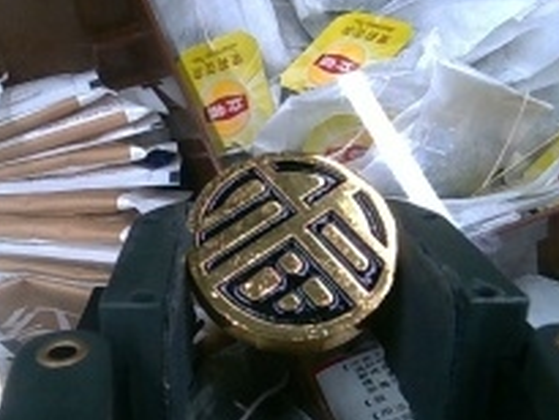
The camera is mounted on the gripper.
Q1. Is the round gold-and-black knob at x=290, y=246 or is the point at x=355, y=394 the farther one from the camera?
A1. point at x=355, y=394

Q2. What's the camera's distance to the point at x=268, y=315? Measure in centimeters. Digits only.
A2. 7.6

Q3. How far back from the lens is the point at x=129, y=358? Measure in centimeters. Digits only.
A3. 7.0

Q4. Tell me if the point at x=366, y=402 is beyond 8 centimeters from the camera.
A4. yes

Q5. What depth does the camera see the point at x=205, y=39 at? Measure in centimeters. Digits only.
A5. 17.1

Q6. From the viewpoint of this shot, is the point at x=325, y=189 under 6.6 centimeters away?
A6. no

